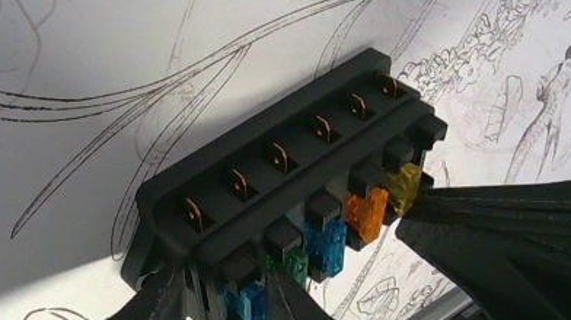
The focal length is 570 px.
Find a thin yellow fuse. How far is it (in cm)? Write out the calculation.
Location: (401, 182)
Opposite edges: (396, 212), (406, 164)
Span in pixels = √((406 − 396)² + (212 − 164)²) = 49 px
Actual span ≈ 1.5 cm
Distance from the camera = focal length × actual span / span in pixels = 570 × 1.5 / 49 = 17.4 cm
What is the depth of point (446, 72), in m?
0.229
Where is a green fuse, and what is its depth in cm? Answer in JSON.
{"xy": [294, 262], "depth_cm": 14.9}
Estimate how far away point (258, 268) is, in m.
0.140
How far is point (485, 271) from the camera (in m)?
0.161
